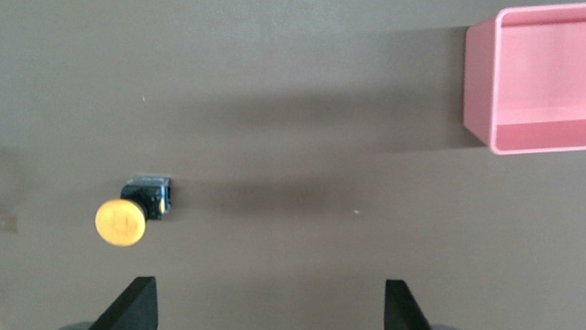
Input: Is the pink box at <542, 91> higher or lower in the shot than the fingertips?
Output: higher
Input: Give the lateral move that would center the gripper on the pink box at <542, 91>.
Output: 23.8 cm to the right
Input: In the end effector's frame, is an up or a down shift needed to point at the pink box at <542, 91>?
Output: up
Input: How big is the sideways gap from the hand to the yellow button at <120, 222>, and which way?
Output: 12.9 cm to the left
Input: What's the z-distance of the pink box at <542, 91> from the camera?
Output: 35.9 cm
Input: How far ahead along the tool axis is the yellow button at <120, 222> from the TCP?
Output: 14.0 cm
